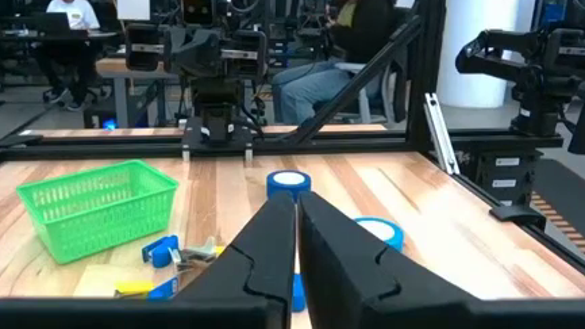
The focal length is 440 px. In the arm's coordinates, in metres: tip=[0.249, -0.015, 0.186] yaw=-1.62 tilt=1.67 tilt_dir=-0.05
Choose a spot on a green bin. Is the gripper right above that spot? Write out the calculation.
Green bin: pixel (79, 218)
Where the gripper would land: below the picture
Error right in the picture ≈ -0.186 m
Error up in the picture ≈ 0.297 m
Picture right, in the arm's axes = (cos(yaw), sin(yaw)) = (cos(-1.62), sin(-1.62)) = (-0.049, -0.999)
Picture up, in the arm's axes = (-sin(yaw), cos(yaw)) = (0.999, -0.049)
Move = error right × picture right + error up × picture up = -0.186 × (-0.049, -0.999) + 0.297 × (0.999, -0.049) = (0.306, 0.171) m
Target = tip + move = (0.249, -0.015) + (0.306, 0.171) = (0.555, 0.156) m
Length of the move = √(0.306² + 0.171²) = 0.351 m
Lined up (within 0.02 m)? 0.351 ≥ 0.02, so no
